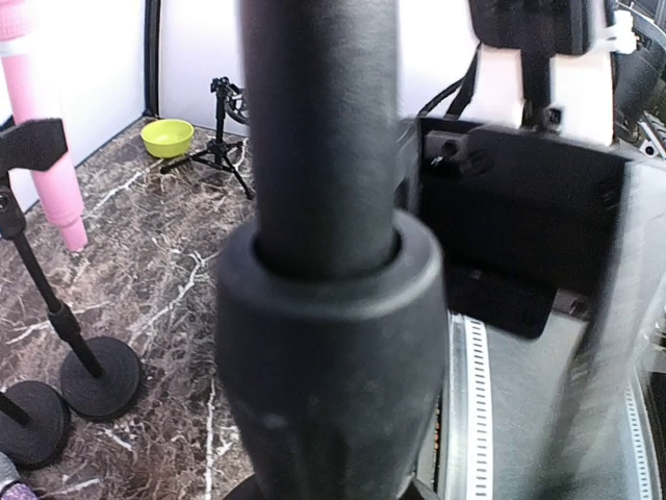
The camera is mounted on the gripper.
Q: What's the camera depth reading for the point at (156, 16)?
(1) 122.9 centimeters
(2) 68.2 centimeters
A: (2)
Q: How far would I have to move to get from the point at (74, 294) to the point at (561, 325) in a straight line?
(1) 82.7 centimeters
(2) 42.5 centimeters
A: (1)
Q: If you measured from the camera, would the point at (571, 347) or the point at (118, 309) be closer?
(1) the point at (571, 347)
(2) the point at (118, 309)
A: (2)
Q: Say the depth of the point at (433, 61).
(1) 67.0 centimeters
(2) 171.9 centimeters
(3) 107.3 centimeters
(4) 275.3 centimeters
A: (1)
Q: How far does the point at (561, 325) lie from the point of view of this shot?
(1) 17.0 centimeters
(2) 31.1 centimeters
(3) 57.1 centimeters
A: (3)
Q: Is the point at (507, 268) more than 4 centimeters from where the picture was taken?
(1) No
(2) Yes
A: (2)
